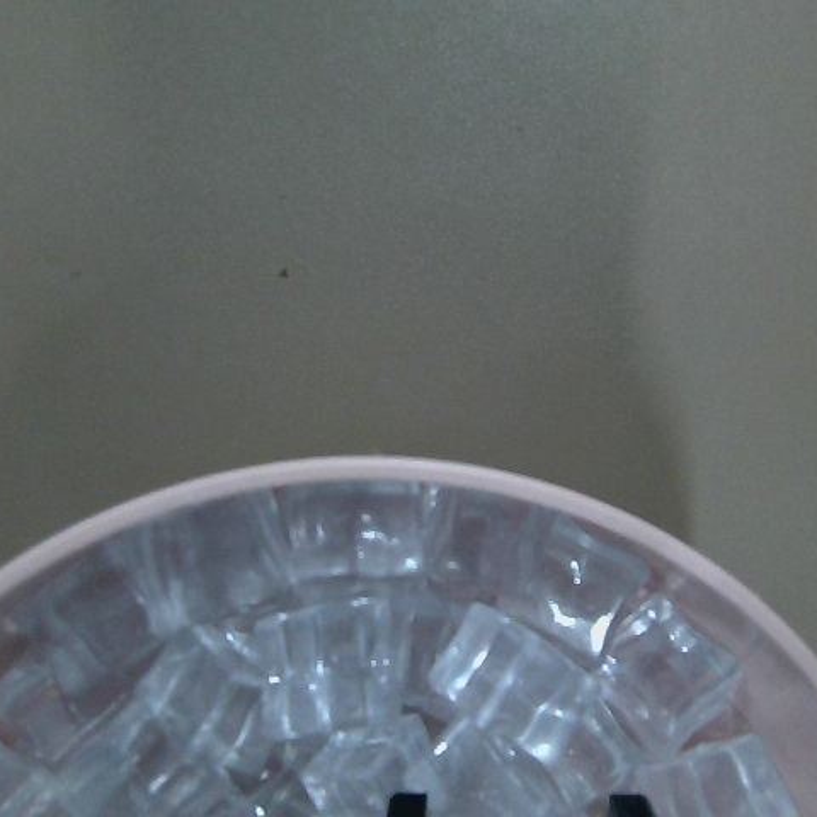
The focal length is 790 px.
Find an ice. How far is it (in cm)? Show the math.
Pixel: (666, 676)
Endpoints: (622, 717), (704, 636)
Span in pixels = sqrt((704 - 622)^2 + (717 - 636)^2) = 115 px
Actual span ≈ 2.5 cm
Distance = focal length * actual span / span in pixels = 790 * 2.5 / 115 = 17.2 cm
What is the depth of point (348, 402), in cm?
21.9
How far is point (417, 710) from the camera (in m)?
0.167
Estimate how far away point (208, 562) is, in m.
0.160
